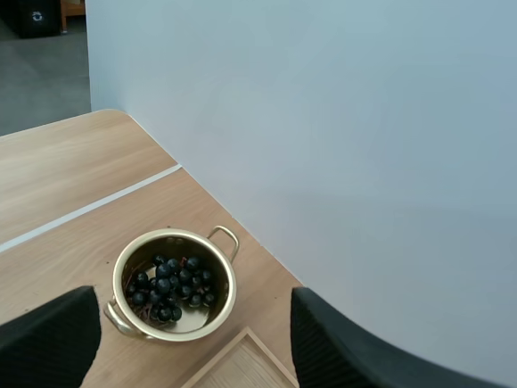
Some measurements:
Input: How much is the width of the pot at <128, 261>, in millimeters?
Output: Best guess: 165 millimeters.
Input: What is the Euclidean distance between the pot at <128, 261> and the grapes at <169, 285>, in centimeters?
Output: Just about 6.6 centimeters.
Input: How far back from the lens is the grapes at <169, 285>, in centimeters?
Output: Depth: 46.5 centimeters.
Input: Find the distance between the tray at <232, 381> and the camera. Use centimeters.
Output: The camera is 46.1 centimeters from the tray at <232, 381>.
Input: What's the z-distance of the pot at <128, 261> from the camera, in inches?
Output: 18.6 inches, roughly.
